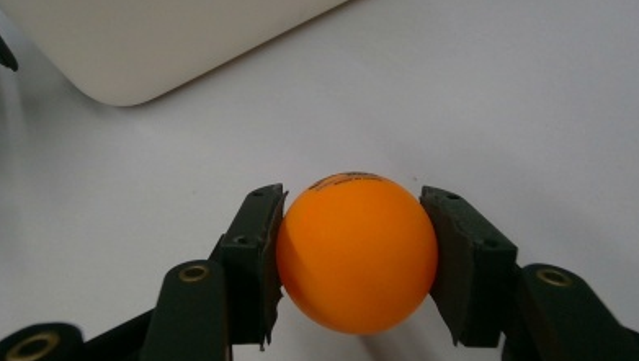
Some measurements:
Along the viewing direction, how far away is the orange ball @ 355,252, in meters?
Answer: It's about 0.065 m away.
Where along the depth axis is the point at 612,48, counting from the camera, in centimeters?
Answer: Its depth is about 19.0 cm.
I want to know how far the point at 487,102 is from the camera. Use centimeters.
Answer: About 18.0 cm.
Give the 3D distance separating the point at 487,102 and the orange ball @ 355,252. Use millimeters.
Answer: I get 150 mm.
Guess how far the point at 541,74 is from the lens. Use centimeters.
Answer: That's 18.6 cm.
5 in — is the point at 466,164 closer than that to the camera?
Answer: No.
